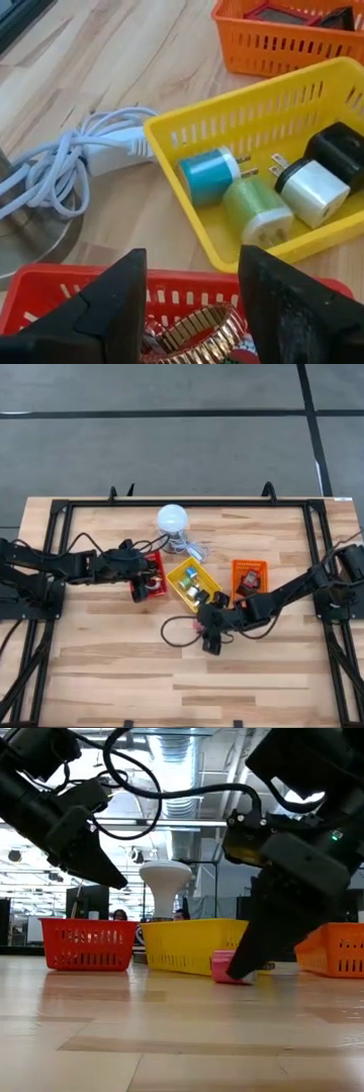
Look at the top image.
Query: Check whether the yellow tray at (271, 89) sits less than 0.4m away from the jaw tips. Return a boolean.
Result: True
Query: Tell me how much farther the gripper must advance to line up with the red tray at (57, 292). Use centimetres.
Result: 5.3cm.
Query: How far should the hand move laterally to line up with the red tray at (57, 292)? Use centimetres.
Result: 6.3cm left.
